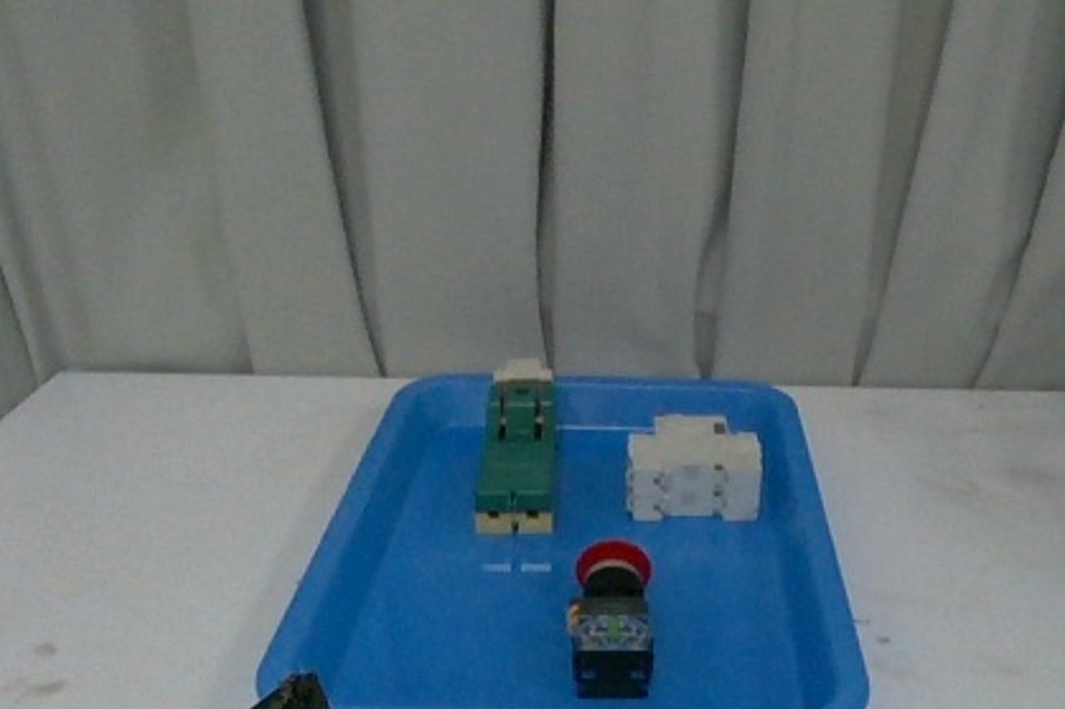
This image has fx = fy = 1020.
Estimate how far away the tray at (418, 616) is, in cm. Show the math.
True span ≈ 26.2 cm
Edge pixels: (317, 552), (841, 569)
Apparent span = √((841 - 317)² + (569 - 552)²) = 524 px
Distance from the camera = focal length · true span / apparent span = 1020 · 26.2 / 524 = 51.0 cm
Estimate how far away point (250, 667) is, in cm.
48.4
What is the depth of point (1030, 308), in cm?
70.3
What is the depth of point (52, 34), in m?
0.619
